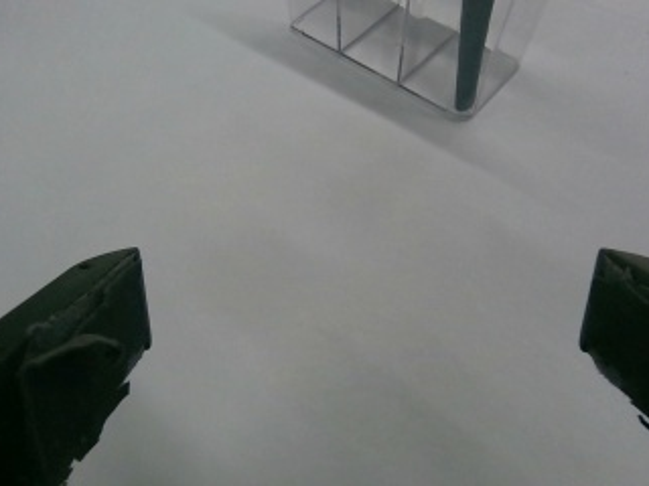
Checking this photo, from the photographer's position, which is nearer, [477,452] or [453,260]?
[477,452]

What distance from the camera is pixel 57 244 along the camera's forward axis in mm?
204

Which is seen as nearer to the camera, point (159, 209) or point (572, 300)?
point (572, 300)

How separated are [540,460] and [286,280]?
0.379 ft

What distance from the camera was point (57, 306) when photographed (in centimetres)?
6.5

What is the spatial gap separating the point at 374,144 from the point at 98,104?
157 millimetres

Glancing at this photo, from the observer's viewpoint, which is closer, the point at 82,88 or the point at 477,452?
the point at 477,452

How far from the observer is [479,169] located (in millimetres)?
212

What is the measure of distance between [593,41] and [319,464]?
0.27m

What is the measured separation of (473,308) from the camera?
180 mm

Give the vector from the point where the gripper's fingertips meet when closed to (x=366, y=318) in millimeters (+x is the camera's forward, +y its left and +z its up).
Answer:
(68, -9, -25)

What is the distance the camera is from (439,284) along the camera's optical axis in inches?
7.30

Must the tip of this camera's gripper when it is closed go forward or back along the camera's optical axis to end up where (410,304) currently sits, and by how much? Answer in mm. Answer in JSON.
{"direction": "forward", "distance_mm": 70}

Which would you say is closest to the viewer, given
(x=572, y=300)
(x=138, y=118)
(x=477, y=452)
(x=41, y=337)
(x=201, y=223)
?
(x=41, y=337)

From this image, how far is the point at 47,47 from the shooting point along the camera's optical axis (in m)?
0.27

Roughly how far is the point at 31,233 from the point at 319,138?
0.15 m

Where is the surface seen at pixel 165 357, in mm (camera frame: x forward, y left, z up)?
(176, 64, -46)

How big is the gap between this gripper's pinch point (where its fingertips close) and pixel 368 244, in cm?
8.4

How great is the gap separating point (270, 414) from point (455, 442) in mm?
68

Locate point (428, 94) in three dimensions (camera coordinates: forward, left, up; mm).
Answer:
(228, -54, 77)

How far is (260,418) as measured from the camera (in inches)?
6.47

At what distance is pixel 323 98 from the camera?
23.8cm

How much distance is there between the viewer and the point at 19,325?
2.41 inches

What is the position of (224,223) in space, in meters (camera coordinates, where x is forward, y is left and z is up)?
(0.204, 0.046, 0.009)

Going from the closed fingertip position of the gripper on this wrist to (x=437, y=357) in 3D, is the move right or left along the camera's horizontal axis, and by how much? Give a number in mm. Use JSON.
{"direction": "right", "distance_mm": 36}

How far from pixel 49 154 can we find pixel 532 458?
0.26 meters

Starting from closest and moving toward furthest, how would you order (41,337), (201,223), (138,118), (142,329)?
(41,337) → (142,329) → (201,223) → (138,118)
